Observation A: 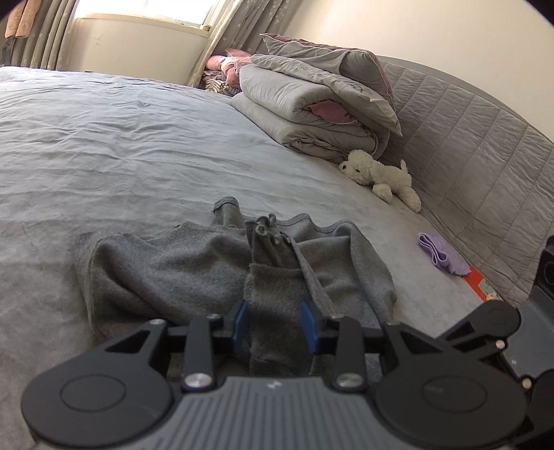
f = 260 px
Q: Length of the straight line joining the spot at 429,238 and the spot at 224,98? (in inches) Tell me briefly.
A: Just about 49.2 in.
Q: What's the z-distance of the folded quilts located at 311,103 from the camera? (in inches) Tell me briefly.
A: Depth: 29.8 in.
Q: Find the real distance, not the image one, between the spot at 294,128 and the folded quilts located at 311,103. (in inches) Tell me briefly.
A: ~4.0 in
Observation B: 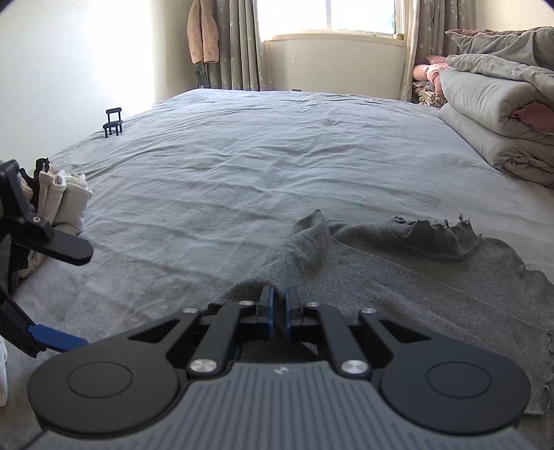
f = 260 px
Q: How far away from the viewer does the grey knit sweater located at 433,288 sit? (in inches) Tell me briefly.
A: About 8.2 in from the camera.
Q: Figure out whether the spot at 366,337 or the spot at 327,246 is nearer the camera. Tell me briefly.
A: The closer one is the spot at 366,337.
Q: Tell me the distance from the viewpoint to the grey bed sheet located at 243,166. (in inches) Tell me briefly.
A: Roughly 17.3 in from the viewpoint.
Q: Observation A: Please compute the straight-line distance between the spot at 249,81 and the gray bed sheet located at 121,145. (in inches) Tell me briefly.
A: I get 32.4 in.
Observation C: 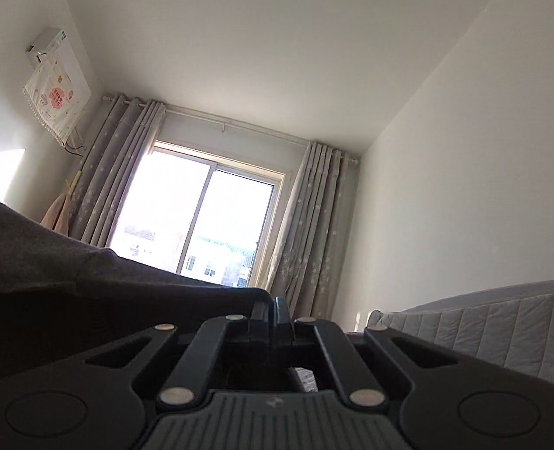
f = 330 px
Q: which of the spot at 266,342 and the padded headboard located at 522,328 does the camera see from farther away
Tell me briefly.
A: The padded headboard located at 522,328.
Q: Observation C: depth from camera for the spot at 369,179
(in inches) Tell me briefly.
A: 108.3 in from the camera.
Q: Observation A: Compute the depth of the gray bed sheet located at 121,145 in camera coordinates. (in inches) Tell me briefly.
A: Estimated at 15.1 in.
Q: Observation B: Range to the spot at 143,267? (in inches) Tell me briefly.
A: I'd estimate 9.7 in.
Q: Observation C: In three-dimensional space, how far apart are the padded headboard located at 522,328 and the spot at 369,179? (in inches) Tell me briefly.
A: Around 86.1 in.
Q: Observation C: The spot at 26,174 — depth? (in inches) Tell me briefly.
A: I'd estimate 80.0 in.
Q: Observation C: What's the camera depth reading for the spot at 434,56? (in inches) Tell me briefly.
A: I'd say 69.4 in.
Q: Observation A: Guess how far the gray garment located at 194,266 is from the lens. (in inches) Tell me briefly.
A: Roughly 7.7 in.
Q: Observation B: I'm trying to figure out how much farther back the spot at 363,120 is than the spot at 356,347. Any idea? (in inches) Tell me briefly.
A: 26.1 in behind.
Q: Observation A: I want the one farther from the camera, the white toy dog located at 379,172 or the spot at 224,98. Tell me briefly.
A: the spot at 224,98
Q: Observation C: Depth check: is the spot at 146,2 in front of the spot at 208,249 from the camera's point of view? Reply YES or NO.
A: YES.
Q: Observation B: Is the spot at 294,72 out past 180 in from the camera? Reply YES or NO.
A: NO.
